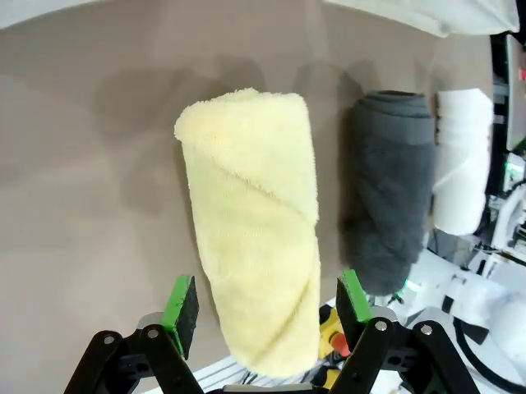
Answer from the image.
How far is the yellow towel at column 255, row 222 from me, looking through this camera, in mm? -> Roughly 163 millimetres.
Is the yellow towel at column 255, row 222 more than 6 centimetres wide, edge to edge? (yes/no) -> Yes
